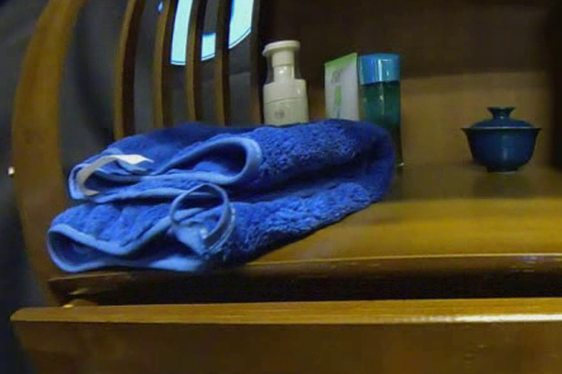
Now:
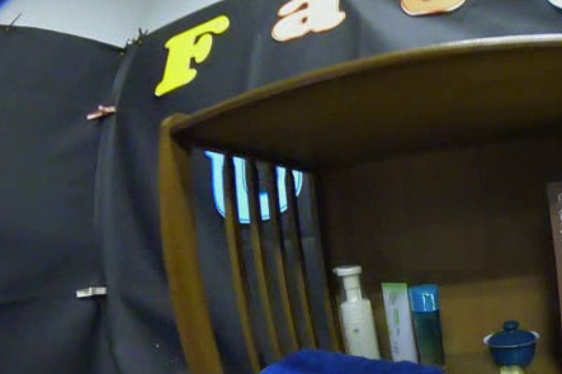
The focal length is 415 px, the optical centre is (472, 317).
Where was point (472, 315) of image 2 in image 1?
[448, 111]
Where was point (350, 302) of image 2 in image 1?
[278, 82]
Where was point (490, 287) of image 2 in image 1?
[475, 80]
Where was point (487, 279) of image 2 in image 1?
[471, 75]
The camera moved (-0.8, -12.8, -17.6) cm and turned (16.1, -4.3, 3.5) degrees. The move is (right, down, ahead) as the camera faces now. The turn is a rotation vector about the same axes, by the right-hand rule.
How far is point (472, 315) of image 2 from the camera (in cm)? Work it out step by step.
In image 1: (448, 111)
Lens distortion: too large to triangulate
Estimated depth ≈ 66.6 cm
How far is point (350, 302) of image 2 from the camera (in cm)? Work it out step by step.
In image 1: (278, 82)
Lens distortion: too large to triangulate
Estimated depth ≈ 55.6 cm
